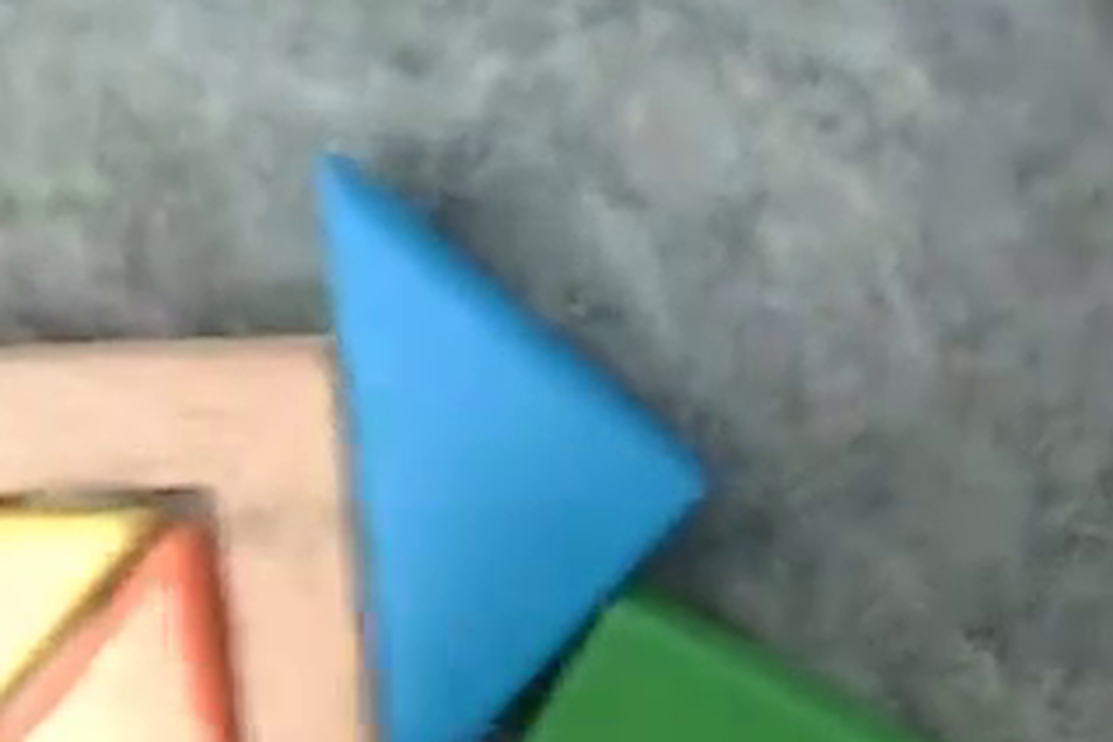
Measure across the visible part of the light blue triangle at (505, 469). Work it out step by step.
Actual span ≈ 2.4 cm
Edges: (352, 485), (682, 451)
Span in the image = √((682 - 352)² + (485 - 451)²) = 332 px
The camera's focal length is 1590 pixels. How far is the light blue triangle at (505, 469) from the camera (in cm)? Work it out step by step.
Distance = focal length × actual span / span in the image = 1590 × 2.4 / 332 = 11.5 cm
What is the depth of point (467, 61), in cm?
11.6
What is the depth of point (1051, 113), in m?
0.115
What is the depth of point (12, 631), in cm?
11.9
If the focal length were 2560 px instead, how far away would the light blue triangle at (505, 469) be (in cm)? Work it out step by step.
Distance = focal length × actual span / span in the image = 2560 × 2.4 / 332 = 18.5 cm
